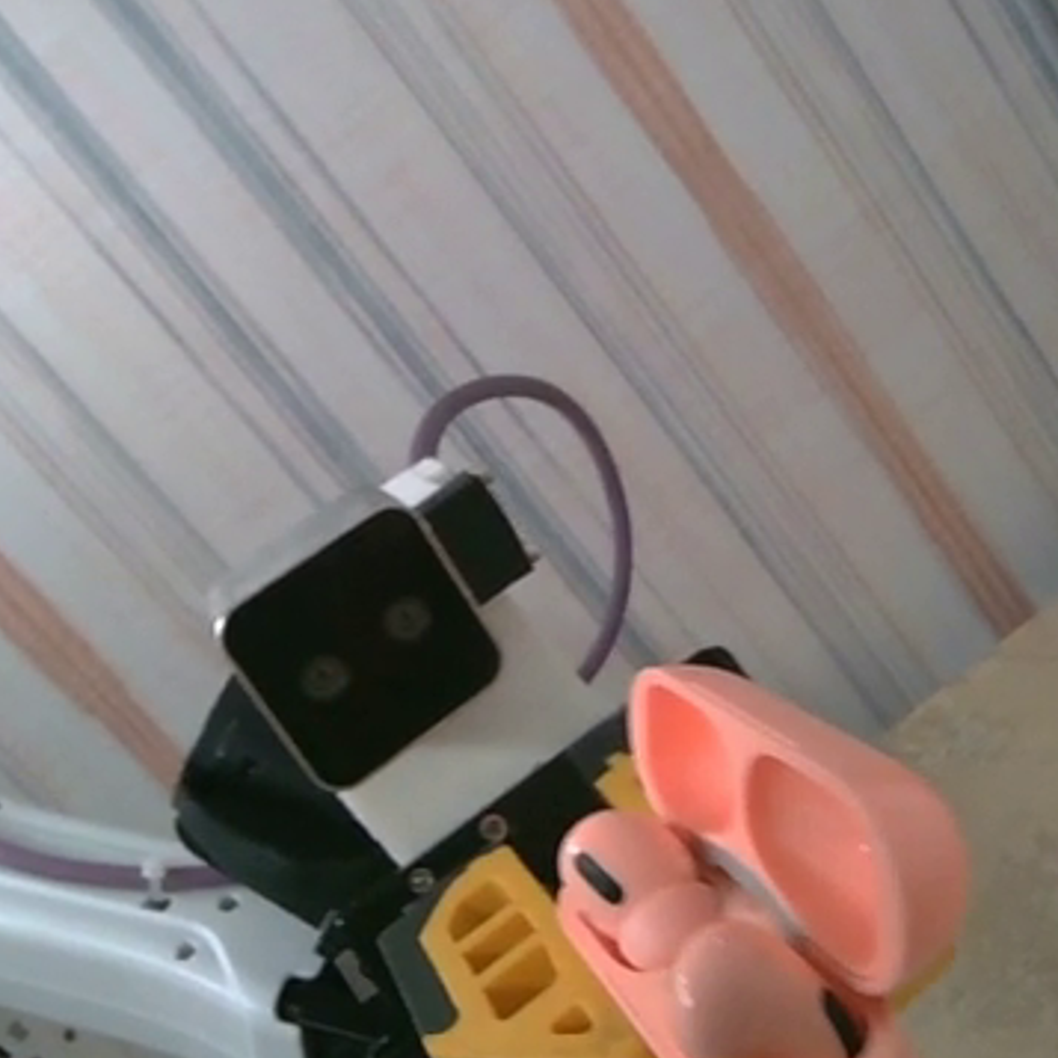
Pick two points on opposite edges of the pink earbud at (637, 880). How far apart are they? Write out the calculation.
True size ≈ 1.5 cm
Edge pixels: (590, 925), (679, 842)
Apparent size = √((679 − 590)² + (925 − 842)²) = 122 px
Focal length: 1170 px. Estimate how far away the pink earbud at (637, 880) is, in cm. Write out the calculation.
Distance from the camera = focal length × true size / apparent size = 1170 × 1.5 / 122 = 14.4 cm
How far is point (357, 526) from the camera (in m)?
0.207
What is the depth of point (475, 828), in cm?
21.5
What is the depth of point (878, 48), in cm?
75.3
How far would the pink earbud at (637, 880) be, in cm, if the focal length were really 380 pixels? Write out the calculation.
Distance from the camera = focal length × true size / apparent size = 380 × 1.5 / 122 = 4.7 cm
